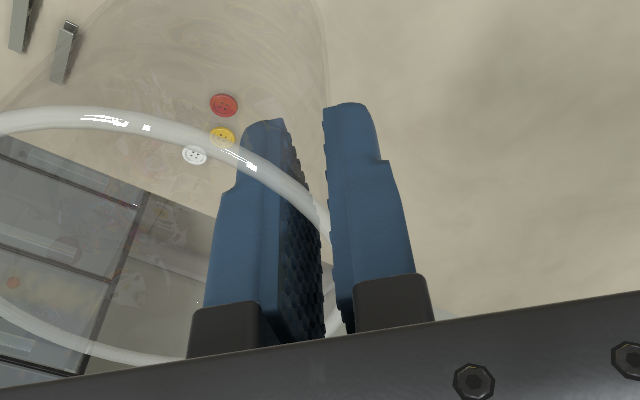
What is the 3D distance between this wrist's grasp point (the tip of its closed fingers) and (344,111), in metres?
0.023

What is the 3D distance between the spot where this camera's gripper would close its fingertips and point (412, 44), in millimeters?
250

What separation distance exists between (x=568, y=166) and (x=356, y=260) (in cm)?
40.0

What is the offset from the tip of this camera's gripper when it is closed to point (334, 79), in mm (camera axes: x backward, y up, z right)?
(-243, 81, 10)

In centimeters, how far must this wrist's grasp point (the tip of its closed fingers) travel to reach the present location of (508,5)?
26.0

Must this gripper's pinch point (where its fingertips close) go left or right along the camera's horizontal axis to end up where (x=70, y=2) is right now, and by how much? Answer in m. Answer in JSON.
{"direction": "left", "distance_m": 0.166}

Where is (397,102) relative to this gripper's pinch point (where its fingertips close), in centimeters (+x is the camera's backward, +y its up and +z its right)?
(-25.6, 6.6, 5.8)

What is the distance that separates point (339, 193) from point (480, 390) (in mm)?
47

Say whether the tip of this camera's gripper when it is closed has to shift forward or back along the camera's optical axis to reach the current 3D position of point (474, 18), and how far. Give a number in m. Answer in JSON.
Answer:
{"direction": "forward", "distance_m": 0.205}

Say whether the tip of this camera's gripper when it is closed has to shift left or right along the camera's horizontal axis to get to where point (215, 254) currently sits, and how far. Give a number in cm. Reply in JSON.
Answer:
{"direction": "left", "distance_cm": 1.9}

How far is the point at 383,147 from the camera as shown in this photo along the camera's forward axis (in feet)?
1.377

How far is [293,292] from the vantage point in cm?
9.3

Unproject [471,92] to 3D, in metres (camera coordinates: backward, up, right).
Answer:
(-0.378, 0.079, 0.112)

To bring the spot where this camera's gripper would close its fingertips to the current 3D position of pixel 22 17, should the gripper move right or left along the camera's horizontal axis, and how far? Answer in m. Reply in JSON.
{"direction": "left", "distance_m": 0.198}

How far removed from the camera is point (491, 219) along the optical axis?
47.8cm

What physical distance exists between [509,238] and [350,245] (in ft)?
1.474

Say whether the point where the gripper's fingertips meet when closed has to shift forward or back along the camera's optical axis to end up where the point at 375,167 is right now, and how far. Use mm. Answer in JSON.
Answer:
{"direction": "back", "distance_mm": 33}

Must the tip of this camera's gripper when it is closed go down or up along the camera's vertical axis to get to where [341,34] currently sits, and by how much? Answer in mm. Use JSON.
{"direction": "up", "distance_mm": 105}

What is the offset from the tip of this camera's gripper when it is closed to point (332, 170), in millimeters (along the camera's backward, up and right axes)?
(30, -2, 2)

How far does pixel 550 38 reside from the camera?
1.131ft
